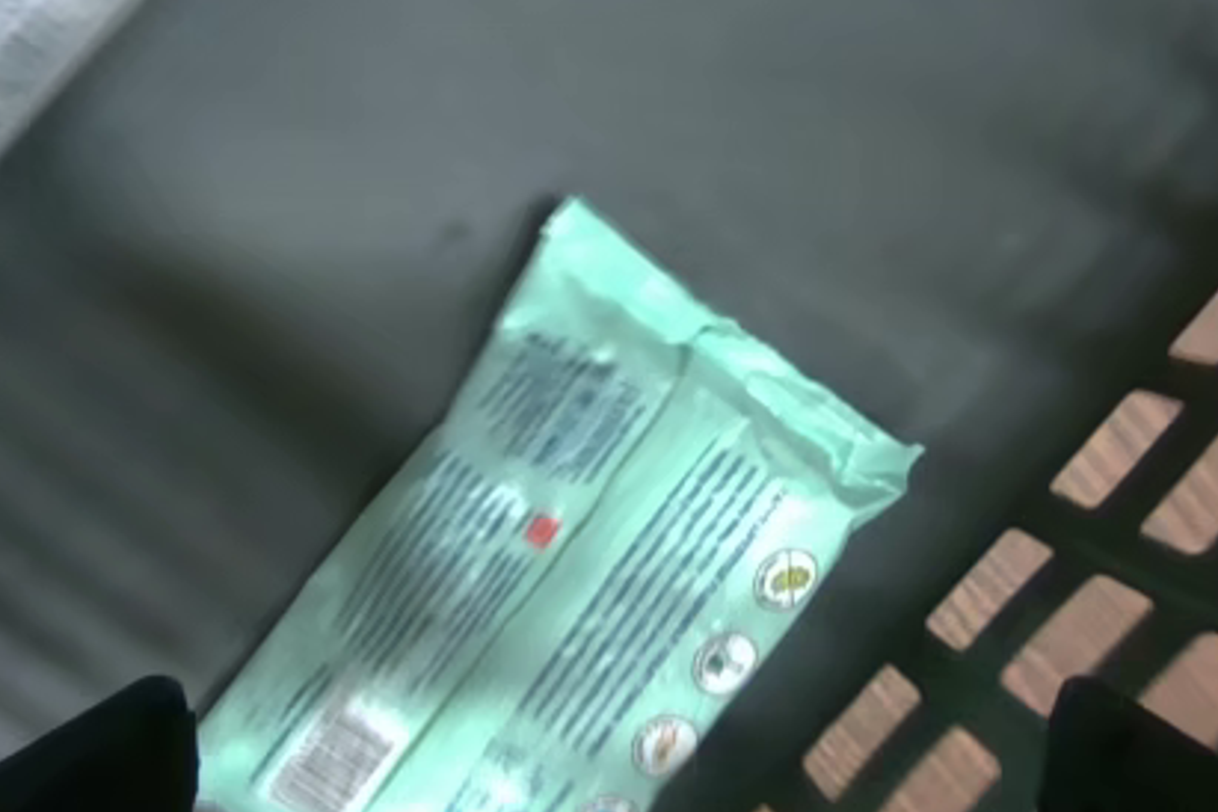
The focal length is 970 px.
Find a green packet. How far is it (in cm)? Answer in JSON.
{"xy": [534, 620], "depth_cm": 18.0}
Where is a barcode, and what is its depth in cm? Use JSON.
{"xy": [333, 771], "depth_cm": 18.2}
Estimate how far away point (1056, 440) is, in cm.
19.6
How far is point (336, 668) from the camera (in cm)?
18.1
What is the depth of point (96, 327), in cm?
17.4
